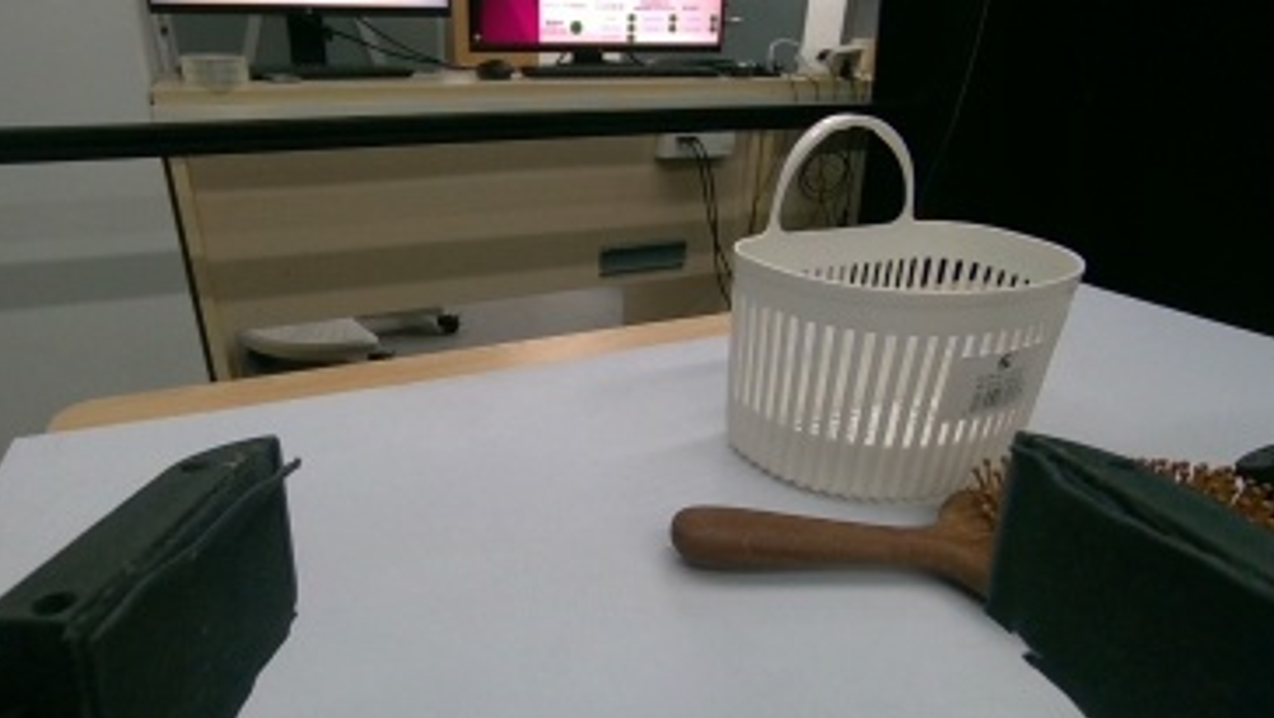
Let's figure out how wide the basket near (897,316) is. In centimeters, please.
15.2cm or so.
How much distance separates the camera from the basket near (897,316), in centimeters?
Looks like 29.7cm.
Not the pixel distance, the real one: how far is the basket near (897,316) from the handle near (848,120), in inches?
I get 4.8in.
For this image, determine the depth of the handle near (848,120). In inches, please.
It's roughly 14.3in from the lens.
